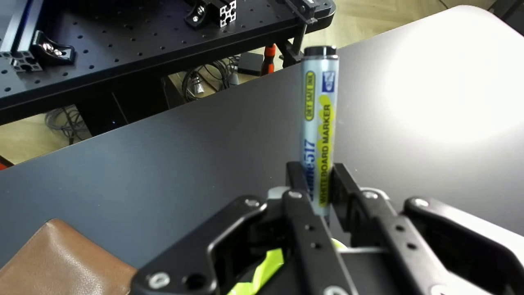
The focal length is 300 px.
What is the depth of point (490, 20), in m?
0.572
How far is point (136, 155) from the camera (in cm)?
35.4
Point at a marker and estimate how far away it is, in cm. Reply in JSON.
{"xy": [321, 123], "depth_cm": 15.6}
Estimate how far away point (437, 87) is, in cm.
46.4
